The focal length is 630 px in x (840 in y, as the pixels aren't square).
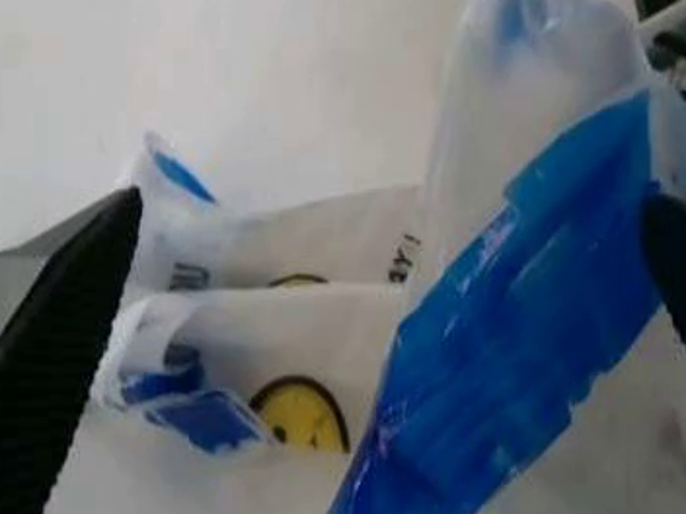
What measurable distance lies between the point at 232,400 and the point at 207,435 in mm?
33

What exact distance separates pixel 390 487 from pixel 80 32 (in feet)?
1.539

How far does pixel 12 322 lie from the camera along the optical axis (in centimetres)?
8.4

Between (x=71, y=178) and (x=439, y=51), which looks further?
(x=439, y=51)

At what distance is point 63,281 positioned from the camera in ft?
0.304

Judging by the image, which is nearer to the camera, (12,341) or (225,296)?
(12,341)

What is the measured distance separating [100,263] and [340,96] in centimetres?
44.9

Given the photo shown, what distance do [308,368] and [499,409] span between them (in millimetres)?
281

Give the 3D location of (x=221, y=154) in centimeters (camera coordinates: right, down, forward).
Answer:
(-9.7, -6.1, 49.9)

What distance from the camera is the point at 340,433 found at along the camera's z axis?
0.425 metres

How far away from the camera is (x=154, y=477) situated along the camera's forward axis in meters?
0.417

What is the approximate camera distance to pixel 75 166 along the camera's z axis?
47.0 cm

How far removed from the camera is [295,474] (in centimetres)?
43.5

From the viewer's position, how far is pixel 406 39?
1.887 ft

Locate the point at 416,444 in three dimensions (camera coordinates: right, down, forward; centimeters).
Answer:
(1.5, 2.8, 12.9)

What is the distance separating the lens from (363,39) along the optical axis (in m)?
0.565

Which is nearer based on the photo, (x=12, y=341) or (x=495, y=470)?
(x=12, y=341)

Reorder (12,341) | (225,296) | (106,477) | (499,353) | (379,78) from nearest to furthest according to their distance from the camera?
(12,341) < (499,353) < (225,296) < (106,477) < (379,78)

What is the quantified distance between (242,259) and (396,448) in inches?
9.34

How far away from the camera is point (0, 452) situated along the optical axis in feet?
0.263

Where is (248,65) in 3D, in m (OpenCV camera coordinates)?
(-0.080, -0.122, 0.531)

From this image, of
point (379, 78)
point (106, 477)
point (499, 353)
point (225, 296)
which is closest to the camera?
point (499, 353)

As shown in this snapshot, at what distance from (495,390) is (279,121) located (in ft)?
1.361
